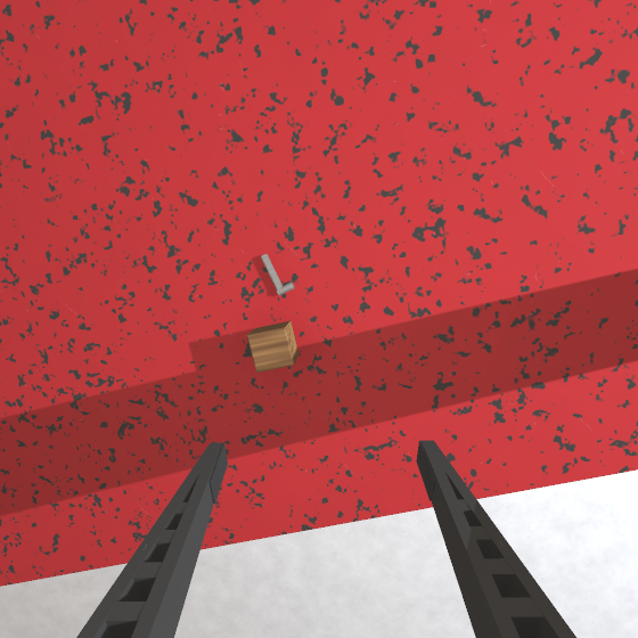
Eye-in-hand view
**Question:** How far from the camera would you say the block at (272,346) is?
a: 10.4 inches
b: 34.2 inches
c: 18.9 inches
d: 62.0 inches
**Answer:** a

**Question:** How far from the camera would you say the spot at (74,364) is?
a: 3.2 inches
b: 12.3 inches
c: 6.3 inches
**Answer:** b

**Question:** How far from the camera would you say the hex key at (275,277) is?
a: 11.1 inches
b: 5.2 inches
**Answer:** a

